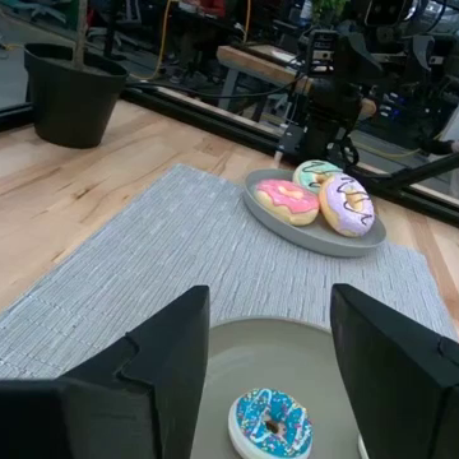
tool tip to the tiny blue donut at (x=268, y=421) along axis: 9.0 centimeters
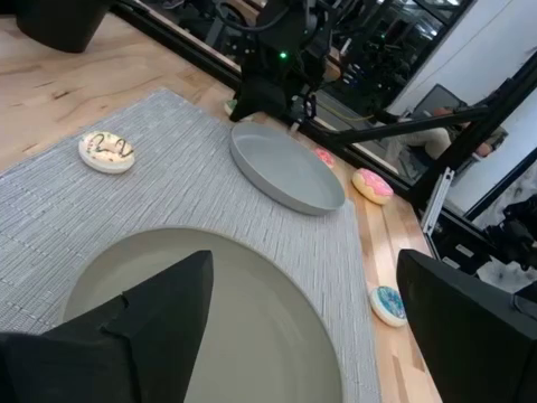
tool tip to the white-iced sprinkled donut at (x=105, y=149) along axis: 23.8 centimeters
